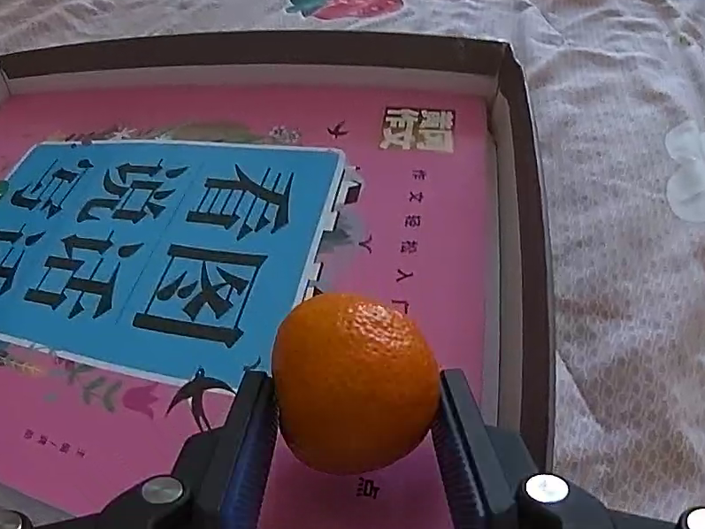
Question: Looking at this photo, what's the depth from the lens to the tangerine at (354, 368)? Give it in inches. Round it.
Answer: approx. 4 inches

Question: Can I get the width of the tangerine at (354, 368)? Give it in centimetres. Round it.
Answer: approx. 3 centimetres

